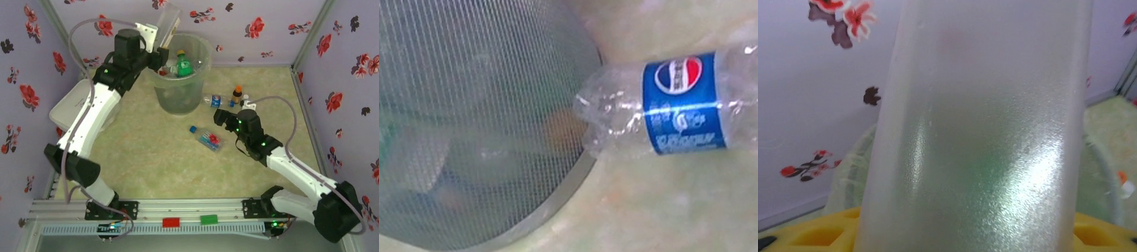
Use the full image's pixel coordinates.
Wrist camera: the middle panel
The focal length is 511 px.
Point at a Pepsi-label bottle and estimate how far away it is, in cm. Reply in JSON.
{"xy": [723, 100], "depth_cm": 27.1}
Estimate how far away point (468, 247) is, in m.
0.344
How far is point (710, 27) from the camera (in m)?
0.371
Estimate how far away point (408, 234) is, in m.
0.313
